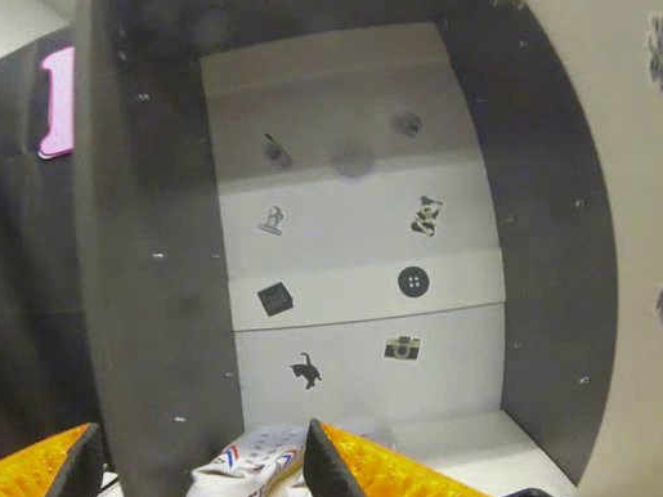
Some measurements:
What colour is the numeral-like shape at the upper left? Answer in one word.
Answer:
Pink
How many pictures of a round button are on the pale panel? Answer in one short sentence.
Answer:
There is one picture of a round button.
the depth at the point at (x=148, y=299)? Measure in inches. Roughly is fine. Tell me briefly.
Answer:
Around 11 inches.
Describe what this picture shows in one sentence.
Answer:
A gripper reaches toward a white and printed packet at the bottom of a dark-sided compartment whose pale back panel carries small pictures, including a button, a camera, a panda and a cat.
